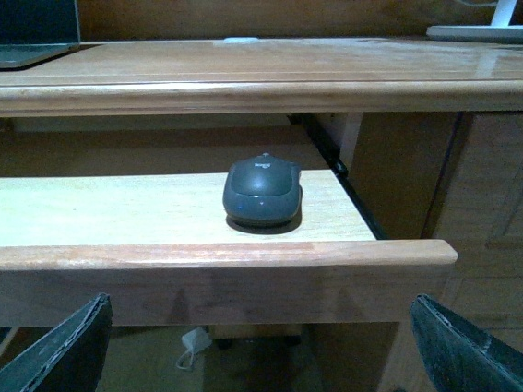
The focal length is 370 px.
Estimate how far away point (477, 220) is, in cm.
40.9
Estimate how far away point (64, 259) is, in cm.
20.2
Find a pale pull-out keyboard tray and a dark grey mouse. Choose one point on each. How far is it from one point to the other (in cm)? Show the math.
Pale pull-out keyboard tray: at (72, 207), depth ≈ 30.1 cm
Dark grey mouse: at (262, 191), depth ≈ 25.3 cm
Gap in the image plane ≈ 15.2 cm
Depth gap = 30.1 - 25.3 = 4.8 cm
Total distance = √(gap in the image plane² + depth gap²) = √(15.2² + 4.8²) = 15.9 cm
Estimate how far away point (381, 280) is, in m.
0.21
